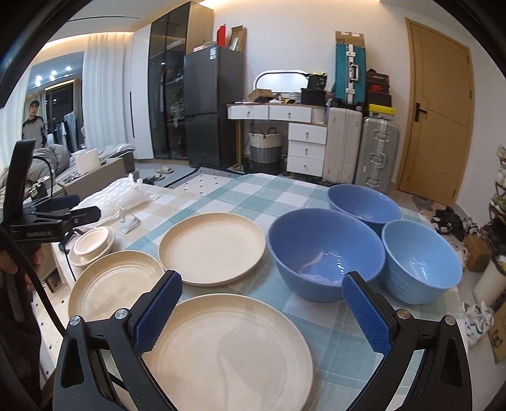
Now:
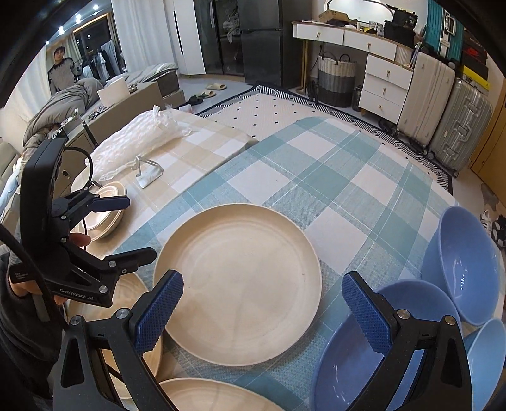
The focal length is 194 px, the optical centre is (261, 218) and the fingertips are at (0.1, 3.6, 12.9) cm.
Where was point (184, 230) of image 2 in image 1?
[170, 235]
